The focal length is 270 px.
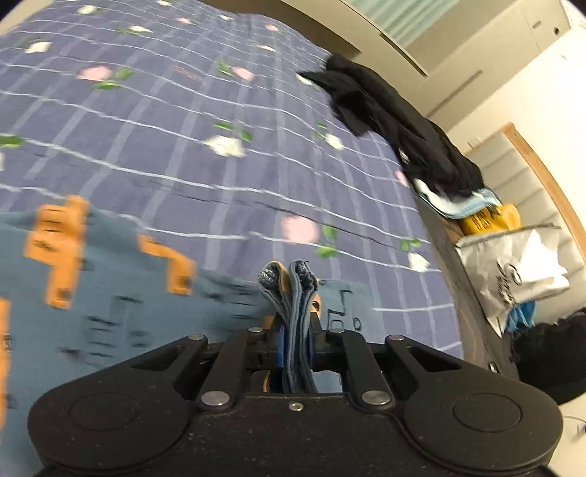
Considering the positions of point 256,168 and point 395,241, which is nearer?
point 256,168

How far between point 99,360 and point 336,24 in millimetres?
1731

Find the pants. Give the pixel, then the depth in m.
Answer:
(110,293), 0.160 m

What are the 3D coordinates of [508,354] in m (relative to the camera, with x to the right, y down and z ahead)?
(0.735, 0.354, 0.698)

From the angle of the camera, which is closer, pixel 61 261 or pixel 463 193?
pixel 61 261

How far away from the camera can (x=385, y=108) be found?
75.0 cm

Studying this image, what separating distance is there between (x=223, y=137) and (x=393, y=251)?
0.299 m

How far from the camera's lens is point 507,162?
1.211 metres

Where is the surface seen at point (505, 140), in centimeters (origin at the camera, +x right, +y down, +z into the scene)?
(128.0, -69.0, 122.9)

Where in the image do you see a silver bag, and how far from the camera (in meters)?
(512, 267), 0.610 meters

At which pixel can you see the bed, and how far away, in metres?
[182, 146], 0.274 metres

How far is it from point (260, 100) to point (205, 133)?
0.559ft

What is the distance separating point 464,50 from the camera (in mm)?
1213

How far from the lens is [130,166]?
222 millimetres

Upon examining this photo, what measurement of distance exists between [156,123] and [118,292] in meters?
0.210

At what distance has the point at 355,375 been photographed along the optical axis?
7.0cm

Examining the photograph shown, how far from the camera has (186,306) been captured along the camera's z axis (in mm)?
193

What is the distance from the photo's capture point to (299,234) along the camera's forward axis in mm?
300

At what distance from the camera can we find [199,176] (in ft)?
0.879

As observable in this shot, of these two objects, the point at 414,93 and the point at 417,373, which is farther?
the point at 414,93
